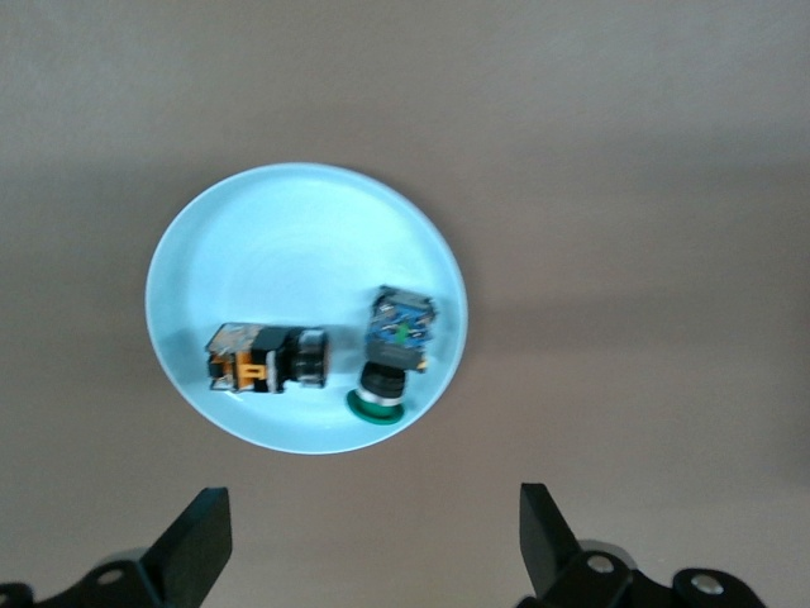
Query: Does the width of the pale blue plate at x=252, y=242 exceed 14 cm?
Result: yes
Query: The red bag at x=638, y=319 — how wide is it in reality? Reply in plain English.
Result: I can't tell, because I don't see any red bag.
